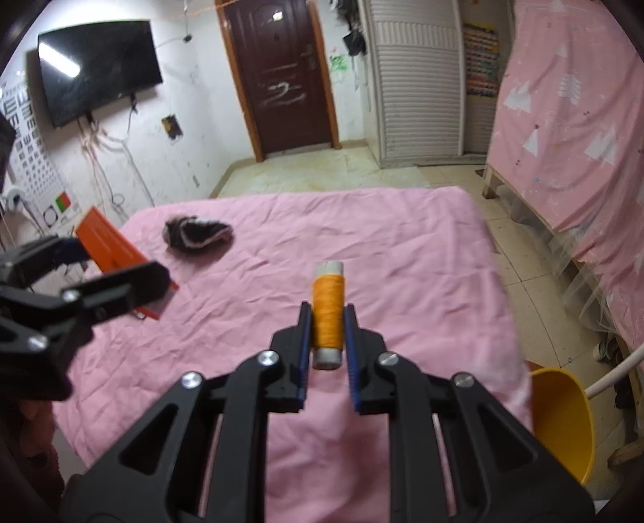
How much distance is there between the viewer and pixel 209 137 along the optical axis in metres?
1.959

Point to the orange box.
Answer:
(109, 246)

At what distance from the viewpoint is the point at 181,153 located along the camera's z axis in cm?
153.6

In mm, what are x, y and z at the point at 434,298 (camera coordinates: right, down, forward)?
(80, 34, 170)

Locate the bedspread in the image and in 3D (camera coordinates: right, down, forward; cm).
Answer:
(403, 250), at (6.7, -0.3, 20.9)

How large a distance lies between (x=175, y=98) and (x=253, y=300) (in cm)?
202.9

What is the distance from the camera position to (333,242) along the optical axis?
0.236m

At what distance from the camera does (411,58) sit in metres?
1.299

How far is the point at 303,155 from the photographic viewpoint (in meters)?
2.414

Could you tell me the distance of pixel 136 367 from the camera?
6.09 inches

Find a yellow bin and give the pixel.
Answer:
[564,419]

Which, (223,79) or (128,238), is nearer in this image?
(128,238)

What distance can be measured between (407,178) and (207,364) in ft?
6.249

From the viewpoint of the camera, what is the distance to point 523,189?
103.2 centimetres

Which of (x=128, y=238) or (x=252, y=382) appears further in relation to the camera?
(x=128, y=238)

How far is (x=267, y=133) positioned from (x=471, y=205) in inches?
98.62

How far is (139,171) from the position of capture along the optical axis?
3.564ft

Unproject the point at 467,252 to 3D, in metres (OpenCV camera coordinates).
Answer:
(0.121, -0.001, 0.188)

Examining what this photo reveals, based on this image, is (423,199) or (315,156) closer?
(423,199)

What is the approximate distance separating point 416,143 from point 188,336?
6.804 ft
